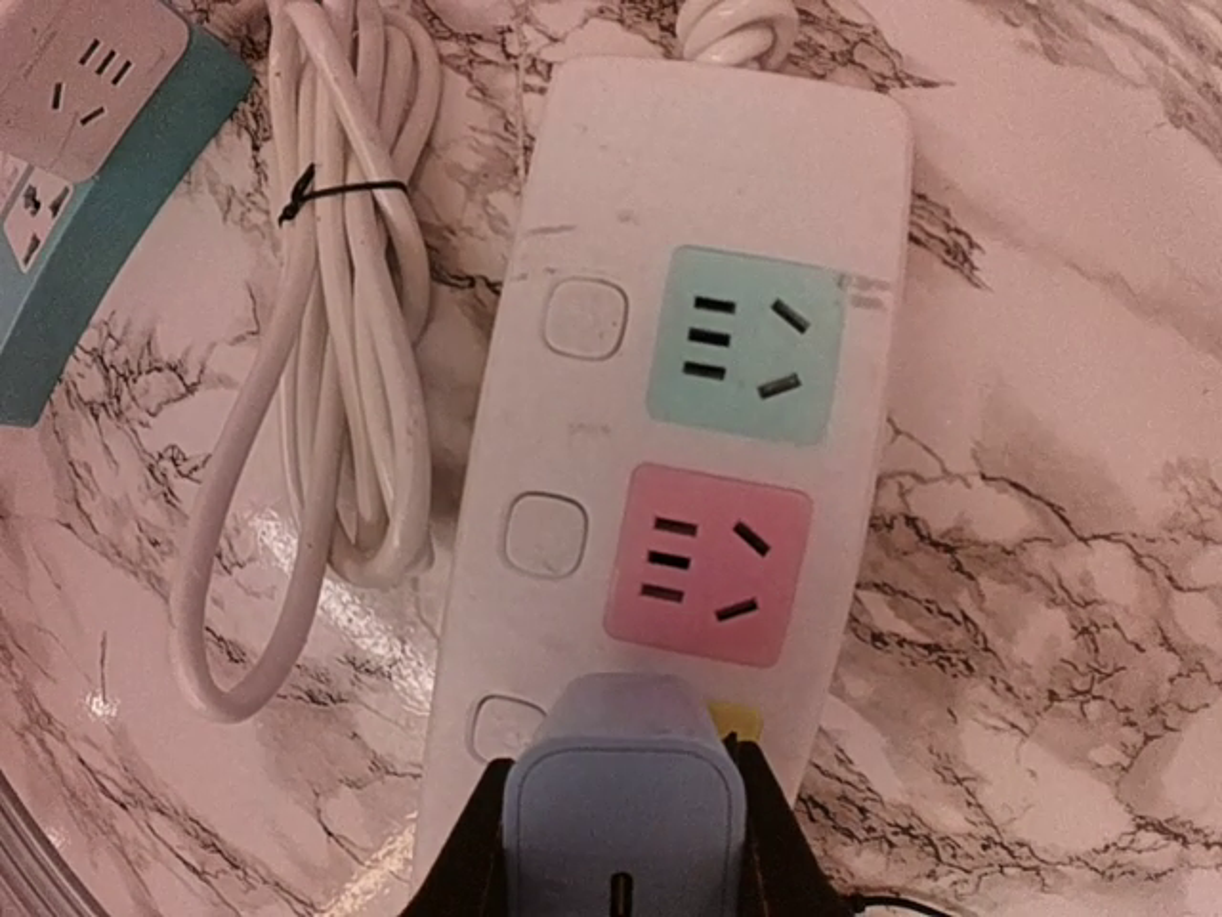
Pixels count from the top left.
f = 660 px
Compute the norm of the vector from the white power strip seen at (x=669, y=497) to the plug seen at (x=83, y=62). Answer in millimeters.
182mm
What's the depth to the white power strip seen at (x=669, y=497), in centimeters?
12.0cm
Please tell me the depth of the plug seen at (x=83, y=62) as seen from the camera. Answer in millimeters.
113mm
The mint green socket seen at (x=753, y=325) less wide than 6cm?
yes
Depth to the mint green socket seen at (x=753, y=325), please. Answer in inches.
4.6in
